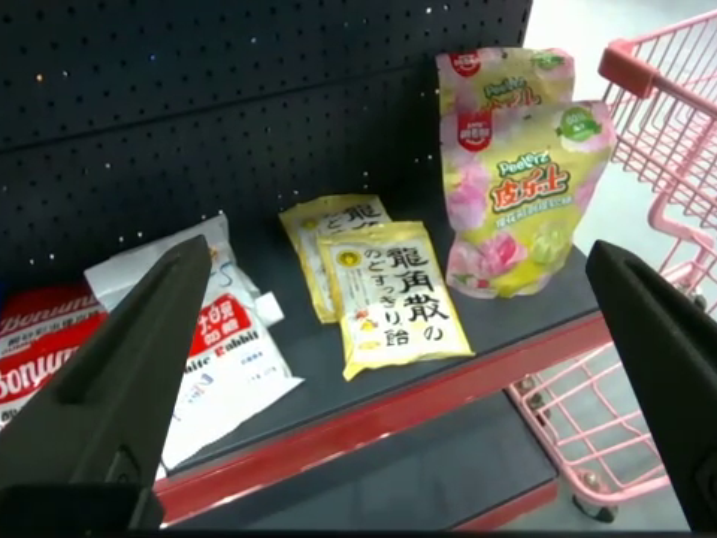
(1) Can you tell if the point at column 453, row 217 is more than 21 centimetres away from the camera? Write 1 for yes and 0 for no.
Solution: 1
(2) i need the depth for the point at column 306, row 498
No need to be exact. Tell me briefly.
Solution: Approximately 77 centimetres.
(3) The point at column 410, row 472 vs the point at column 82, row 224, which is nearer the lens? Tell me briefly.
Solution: The point at column 82, row 224, I think.
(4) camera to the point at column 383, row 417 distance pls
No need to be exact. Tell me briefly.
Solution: 48 centimetres, roughly.
